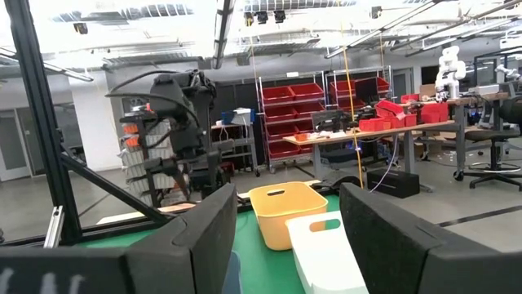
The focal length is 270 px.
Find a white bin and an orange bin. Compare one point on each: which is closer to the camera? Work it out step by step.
White bin: pixel (330, 276), depth ≈ 38.9 cm
Orange bin: pixel (285, 201), depth ≈ 65.3 cm
Compare the depths: 38.9 < 65.3
Closer to the camera: white bin
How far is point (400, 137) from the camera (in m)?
3.264
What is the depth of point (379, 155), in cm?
363.2
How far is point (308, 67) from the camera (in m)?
5.022
